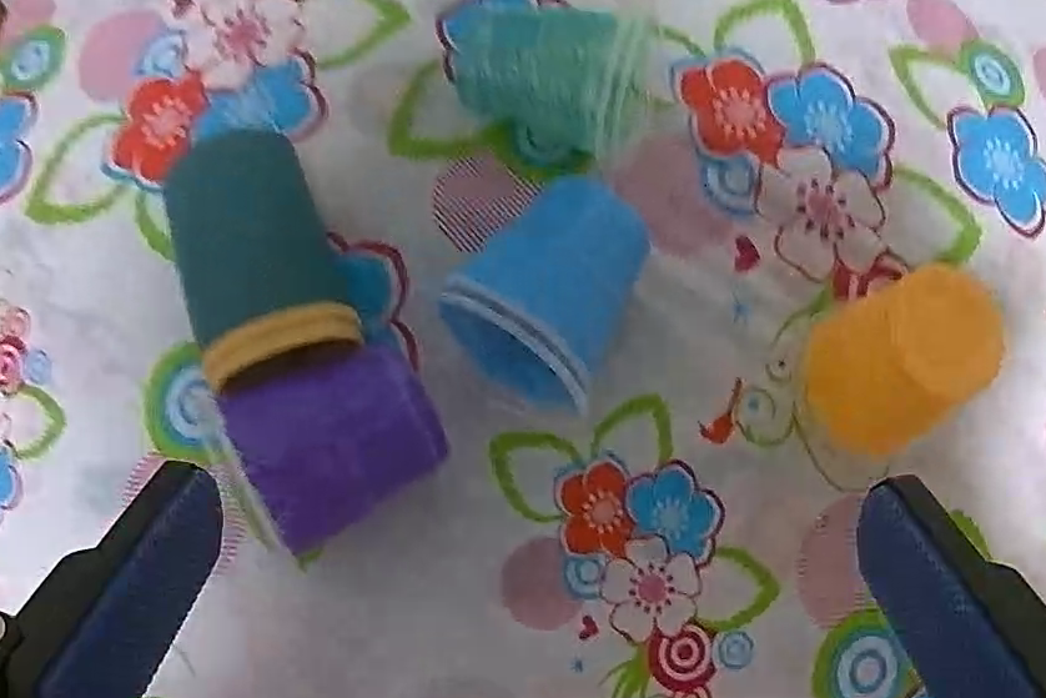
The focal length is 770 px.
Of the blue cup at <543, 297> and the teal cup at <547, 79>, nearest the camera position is the blue cup.
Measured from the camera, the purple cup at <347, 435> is 25.5 cm away.
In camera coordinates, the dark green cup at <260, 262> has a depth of 28.4 cm.
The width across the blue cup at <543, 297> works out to 6.2 cm.
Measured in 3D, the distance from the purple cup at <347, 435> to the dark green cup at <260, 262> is 7.8 cm.
